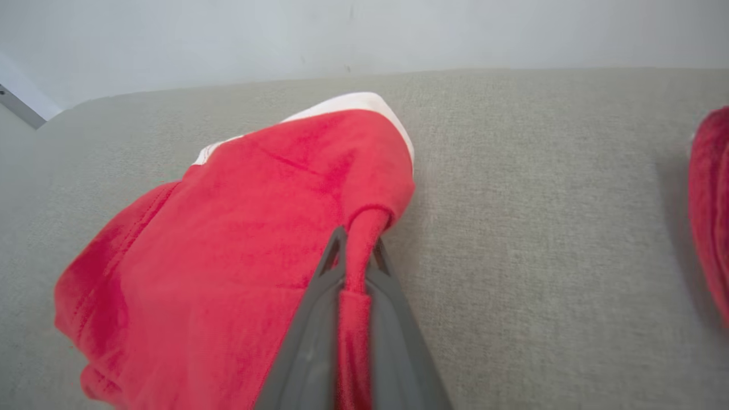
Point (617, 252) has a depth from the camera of 129 mm.
